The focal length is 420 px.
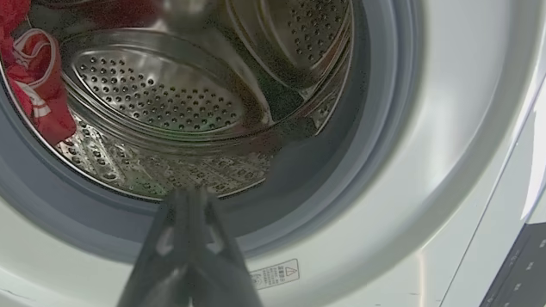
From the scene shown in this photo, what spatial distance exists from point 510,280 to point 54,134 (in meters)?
0.489

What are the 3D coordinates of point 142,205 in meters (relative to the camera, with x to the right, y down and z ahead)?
(-0.134, 0.054, 0.422)

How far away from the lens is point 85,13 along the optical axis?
620 millimetres

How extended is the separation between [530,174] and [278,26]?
0.418m

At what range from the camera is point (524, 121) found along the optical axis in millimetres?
330

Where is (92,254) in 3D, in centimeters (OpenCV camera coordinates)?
(-16.7, 9.5, 37.2)

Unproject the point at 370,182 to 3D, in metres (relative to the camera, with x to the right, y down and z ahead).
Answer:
(0.077, 0.024, 0.361)

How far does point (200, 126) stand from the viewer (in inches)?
29.59

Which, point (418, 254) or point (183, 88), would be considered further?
point (183, 88)

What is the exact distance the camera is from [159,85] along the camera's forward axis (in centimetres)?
70.1

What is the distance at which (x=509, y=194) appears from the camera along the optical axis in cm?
36.2

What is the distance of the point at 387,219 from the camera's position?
0.377 meters

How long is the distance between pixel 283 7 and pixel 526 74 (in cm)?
40.8

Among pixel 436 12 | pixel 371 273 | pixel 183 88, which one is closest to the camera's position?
pixel 436 12

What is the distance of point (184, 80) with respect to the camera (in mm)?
701

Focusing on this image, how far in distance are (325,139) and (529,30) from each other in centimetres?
15.7

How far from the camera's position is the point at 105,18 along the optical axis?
628 millimetres

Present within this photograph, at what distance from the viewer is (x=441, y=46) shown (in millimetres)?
310

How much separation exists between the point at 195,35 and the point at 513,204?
0.482 meters

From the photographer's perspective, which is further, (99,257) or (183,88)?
(183,88)

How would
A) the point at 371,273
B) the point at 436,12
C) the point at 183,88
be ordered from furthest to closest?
the point at 183,88, the point at 371,273, the point at 436,12

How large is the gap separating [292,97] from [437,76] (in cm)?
41.9

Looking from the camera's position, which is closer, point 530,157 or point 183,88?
point 530,157
